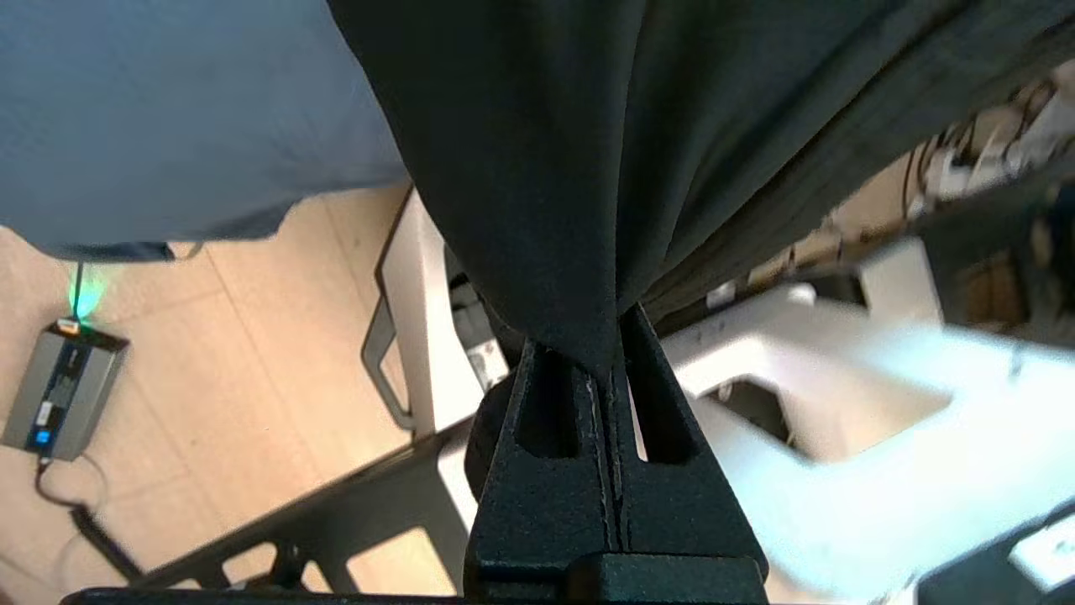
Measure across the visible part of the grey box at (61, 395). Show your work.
Actual size ≈ 22.2 cm
Edge pixels: (38, 454), (90, 325)
Size in pixels = √((90 − 38)² + (454 − 325)²) = 139 px
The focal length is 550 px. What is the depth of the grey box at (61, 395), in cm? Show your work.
Depth = focal length × actual size / size in pixels = 550 × 22.2 / 139 = 87.8 cm
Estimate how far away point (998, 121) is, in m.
1.12
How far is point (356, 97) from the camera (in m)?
0.34
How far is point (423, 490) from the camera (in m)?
0.35
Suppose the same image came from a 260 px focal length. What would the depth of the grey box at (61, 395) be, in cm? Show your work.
Depth = focal length × actual size / size in pixels = 260 × 22.2 / 139 = 41.5 cm
